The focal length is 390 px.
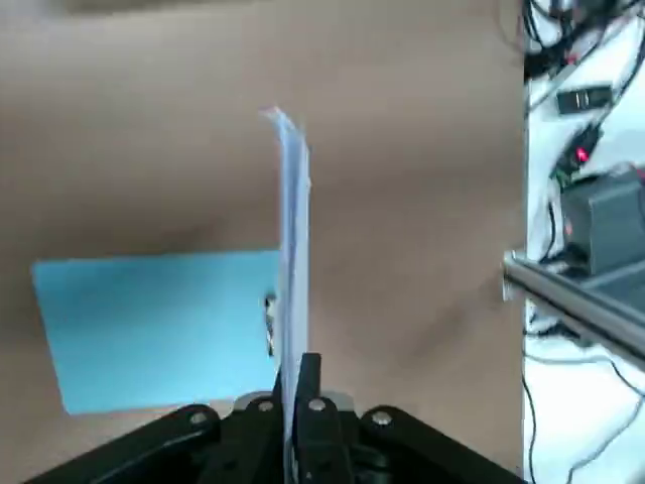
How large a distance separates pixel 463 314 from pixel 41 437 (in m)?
0.629

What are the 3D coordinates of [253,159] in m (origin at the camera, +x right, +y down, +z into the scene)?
(-0.088, -0.109, 0.484)

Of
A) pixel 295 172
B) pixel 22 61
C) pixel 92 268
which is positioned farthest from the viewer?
pixel 92 268

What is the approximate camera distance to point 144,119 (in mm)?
450

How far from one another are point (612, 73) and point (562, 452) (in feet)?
2.159

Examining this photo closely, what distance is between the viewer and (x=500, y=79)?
51.0 cm

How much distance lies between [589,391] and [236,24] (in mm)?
813

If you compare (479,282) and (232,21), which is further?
(479,282)

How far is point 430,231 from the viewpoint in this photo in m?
0.554

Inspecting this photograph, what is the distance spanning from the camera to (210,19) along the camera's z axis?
434 mm

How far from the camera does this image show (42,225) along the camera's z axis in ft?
1.516

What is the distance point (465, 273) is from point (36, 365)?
0.603 meters

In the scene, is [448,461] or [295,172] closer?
[448,461]

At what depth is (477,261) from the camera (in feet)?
1.905

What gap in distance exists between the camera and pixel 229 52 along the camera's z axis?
1.465ft

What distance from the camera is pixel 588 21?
1.622 ft

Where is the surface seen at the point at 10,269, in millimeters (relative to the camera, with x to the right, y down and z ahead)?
(-380, 27, 470)

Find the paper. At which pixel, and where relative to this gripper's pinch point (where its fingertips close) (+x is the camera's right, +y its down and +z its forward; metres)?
(293,231), offset (-0.002, -0.056, -0.025)
